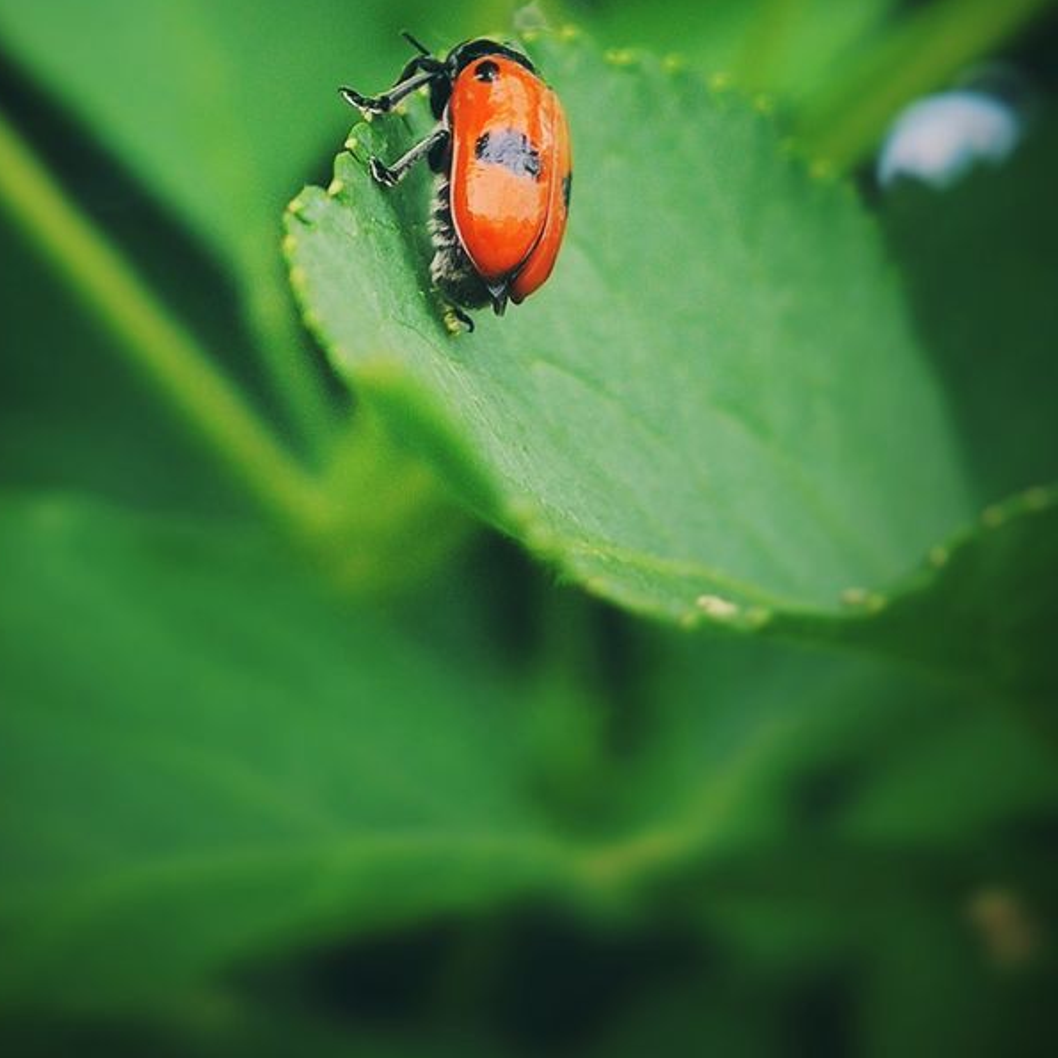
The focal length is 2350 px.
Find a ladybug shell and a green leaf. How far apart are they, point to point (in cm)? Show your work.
Ladybug shell: at (507, 171), depth ≈ 7.6 cm
Green leaf: at (660, 361), depth ≈ 8.4 cm
Offset across the image ≈ 0.9 cm
Depth offset = 8.4 − 7.6 = 0.8 cm
Distance = √(offset across the image² + depth offset²) = √(0.9² + 0.8²) = 1.2 cm
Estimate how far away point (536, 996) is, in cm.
11.7
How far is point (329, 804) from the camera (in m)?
0.10
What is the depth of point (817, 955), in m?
0.12
